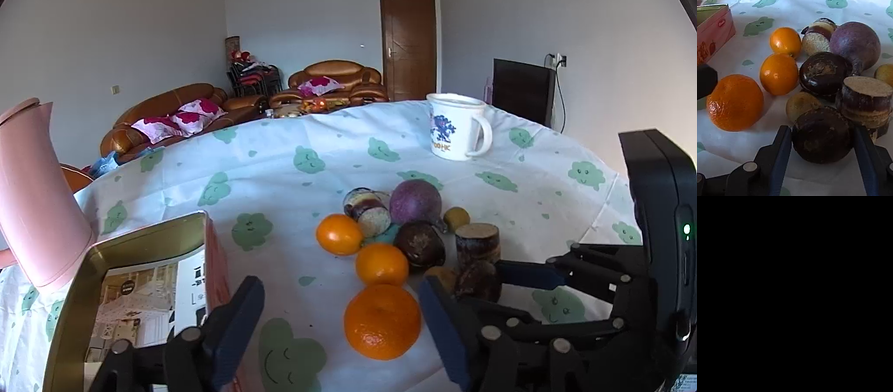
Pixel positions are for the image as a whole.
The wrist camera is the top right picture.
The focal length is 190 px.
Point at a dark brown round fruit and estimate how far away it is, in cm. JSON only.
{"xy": [822, 136], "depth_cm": 10.8}
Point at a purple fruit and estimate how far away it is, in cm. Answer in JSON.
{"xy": [854, 44], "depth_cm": 16.8}
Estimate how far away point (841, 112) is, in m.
0.127
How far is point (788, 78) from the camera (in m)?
0.159
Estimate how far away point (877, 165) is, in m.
0.077
